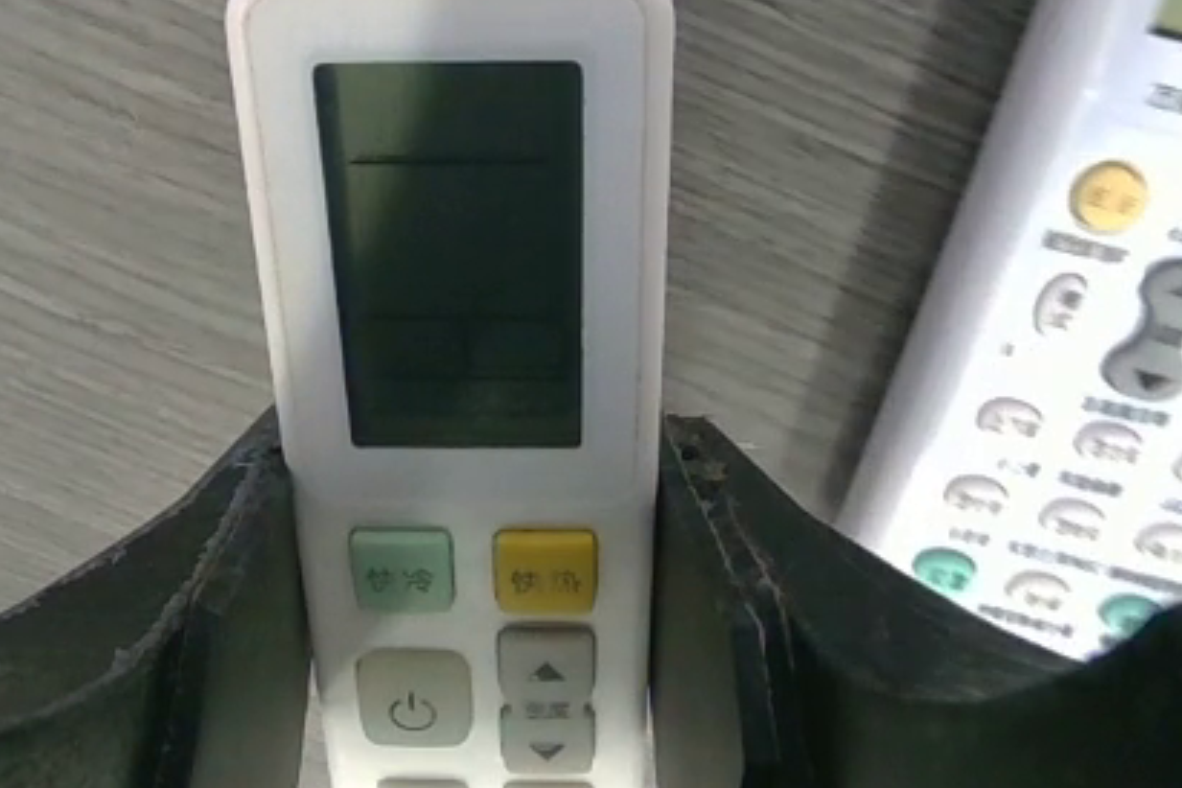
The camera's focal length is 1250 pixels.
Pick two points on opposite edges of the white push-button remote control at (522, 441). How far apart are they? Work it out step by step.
True span ≈ 3.5 cm
Edge pixels: (283, 441), (657, 441)
Span in pixels = 657 - 283 = 374 px
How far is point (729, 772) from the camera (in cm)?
9.4
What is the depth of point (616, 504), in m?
0.120
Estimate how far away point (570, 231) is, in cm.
10.6
